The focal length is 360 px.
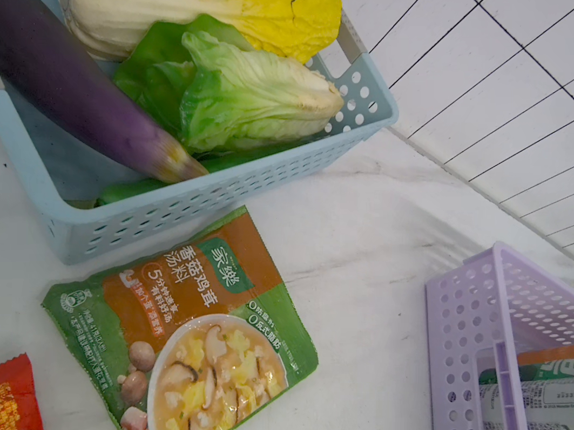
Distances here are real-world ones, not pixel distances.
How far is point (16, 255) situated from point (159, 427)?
12.4 cm

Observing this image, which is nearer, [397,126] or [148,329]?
[148,329]

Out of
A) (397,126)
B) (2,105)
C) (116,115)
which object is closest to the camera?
(2,105)

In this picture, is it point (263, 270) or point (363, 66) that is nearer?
point (263, 270)

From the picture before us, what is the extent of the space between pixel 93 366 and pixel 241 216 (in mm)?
140

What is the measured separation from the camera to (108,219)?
0.155 m

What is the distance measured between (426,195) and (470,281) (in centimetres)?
13.6

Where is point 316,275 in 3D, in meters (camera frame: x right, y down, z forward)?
(0.024, 0.051, 0.320)

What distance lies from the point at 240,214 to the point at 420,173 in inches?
11.57

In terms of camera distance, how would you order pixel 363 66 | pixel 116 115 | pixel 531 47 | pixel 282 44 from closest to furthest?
pixel 116 115, pixel 282 44, pixel 363 66, pixel 531 47

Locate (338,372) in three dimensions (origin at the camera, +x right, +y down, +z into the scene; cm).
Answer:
(4.1, 12.0, 29.2)

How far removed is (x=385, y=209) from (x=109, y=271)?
0.301 meters

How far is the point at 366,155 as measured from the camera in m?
0.439

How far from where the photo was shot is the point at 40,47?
195mm

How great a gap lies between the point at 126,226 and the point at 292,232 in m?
0.165

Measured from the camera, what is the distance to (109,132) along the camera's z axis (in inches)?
7.91

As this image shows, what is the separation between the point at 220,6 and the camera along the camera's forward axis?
0.267 metres

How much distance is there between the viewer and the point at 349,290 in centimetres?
33.8

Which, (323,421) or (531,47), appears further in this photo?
(531,47)

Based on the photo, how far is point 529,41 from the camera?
1.444ft

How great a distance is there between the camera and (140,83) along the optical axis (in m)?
0.231

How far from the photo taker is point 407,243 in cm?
41.8

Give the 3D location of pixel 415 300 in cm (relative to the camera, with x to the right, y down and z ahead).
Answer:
(12.9, 8.4, 38.8)
